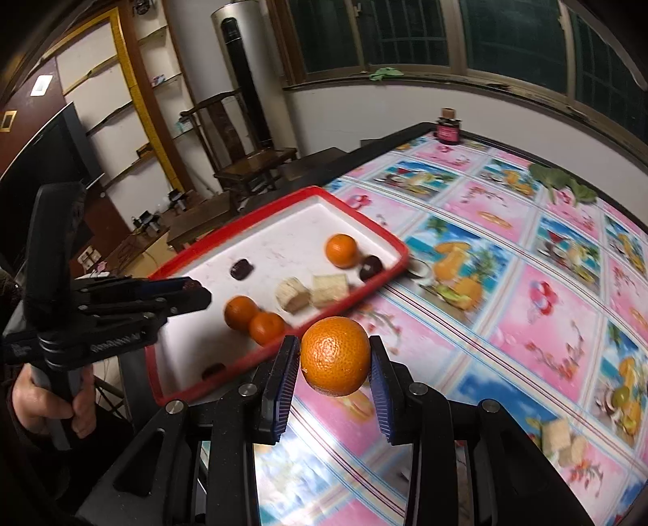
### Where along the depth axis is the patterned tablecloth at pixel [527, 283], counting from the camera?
About 21.8 cm

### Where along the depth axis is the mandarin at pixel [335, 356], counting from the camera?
About 10.2 cm

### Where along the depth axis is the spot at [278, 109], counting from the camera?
About 159.6 cm

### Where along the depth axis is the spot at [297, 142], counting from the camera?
About 201.3 cm

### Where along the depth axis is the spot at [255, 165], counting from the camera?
About 137.4 cm

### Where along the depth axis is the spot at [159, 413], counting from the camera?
About 5.8 cm

